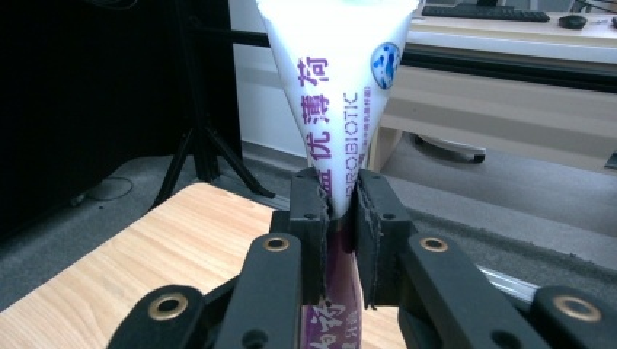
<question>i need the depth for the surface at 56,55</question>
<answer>Approximately 107.9 cm.</answer>
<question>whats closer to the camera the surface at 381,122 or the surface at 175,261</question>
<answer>The surface at 175,261.</answer>
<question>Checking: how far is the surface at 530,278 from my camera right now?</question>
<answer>Approximately 106.0 cm.</answer>
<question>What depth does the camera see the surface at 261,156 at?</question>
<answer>Approximately 169.6 cm.</answer>
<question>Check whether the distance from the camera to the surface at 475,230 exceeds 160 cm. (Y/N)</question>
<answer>N.</answer>
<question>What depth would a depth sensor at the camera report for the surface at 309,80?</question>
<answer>Approximately 7.9 cm.</answer>
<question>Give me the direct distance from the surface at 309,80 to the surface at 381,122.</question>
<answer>Approximately 130.5 cm.</answer>
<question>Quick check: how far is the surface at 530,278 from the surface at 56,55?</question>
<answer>Approximately 178.7 cm.</answer>
